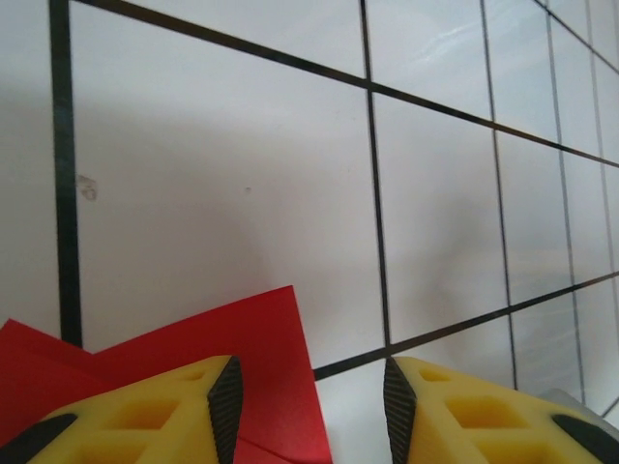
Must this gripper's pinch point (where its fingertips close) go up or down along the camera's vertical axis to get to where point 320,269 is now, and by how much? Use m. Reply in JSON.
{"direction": "up", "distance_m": 0.023}

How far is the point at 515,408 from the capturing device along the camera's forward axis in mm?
66

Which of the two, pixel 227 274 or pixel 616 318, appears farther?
pixel 616 318

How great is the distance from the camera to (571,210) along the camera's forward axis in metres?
0.28

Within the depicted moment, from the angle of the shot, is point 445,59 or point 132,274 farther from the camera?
point 445,59

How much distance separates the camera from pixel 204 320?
97 mm

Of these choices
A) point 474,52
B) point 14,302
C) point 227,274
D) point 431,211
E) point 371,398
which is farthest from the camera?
point 474,52

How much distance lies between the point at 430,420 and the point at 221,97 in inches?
3.64

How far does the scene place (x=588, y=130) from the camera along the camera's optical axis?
0.31 meters

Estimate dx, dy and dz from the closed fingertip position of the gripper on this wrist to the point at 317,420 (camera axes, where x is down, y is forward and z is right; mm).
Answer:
(22, 21, 2)

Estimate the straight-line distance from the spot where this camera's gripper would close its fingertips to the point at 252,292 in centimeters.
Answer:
2.8

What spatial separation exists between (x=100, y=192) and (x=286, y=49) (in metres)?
0.07

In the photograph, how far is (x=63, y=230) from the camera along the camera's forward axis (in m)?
0.08

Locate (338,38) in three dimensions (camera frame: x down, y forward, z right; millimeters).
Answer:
(-70, 136, 11)

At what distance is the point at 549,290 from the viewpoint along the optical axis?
239mm

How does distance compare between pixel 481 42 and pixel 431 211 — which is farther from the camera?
pixel 481 42

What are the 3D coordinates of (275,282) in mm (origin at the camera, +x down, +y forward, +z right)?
(14, 113, -10)

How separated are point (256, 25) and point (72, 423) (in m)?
0.11

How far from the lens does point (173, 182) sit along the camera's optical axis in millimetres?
96

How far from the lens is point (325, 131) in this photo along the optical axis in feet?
0.42

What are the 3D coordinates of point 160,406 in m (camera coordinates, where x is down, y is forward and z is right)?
(0.032, 0.071, -0.028)

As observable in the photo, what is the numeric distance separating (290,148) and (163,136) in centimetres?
3.9

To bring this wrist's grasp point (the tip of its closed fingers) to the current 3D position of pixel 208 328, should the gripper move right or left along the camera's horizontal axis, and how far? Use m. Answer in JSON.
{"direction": "left", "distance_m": 0.027}

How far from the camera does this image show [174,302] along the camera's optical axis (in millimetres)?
94

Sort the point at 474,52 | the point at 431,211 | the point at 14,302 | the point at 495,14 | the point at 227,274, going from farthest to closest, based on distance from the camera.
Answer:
the point at 495,14, the point at 474,52, the point at 431,211, the point at 227,274, the point at 14,302

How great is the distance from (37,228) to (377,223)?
0.342 ft

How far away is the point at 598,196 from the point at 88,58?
37.3 centimetres
